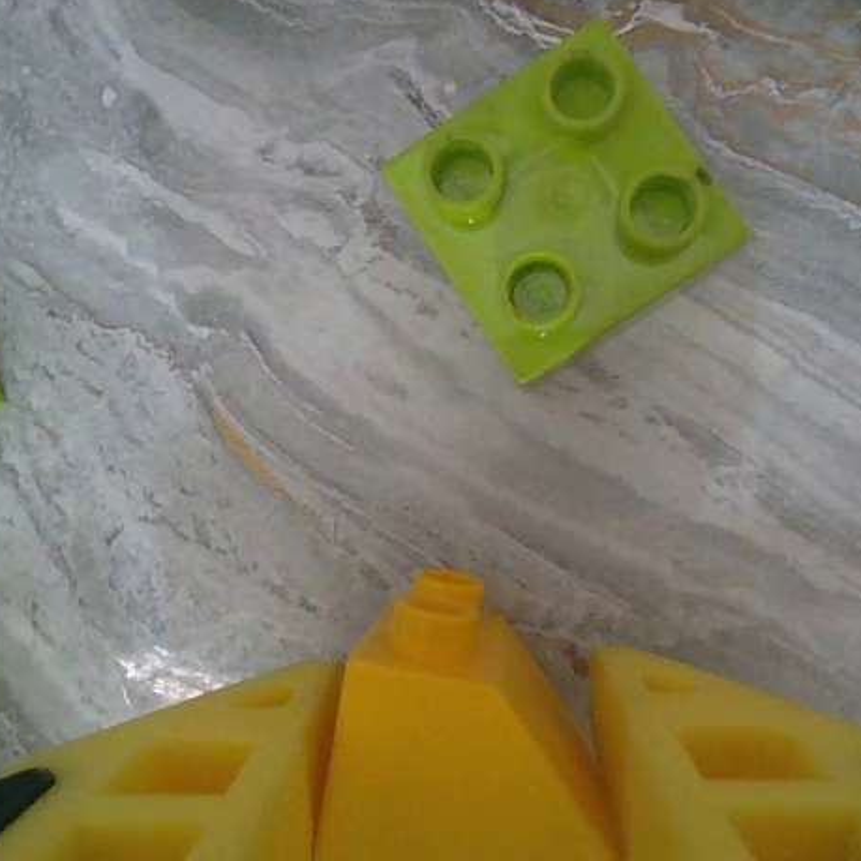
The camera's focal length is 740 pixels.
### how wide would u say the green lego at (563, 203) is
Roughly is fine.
3 cm

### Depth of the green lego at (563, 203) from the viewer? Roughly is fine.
8 cm

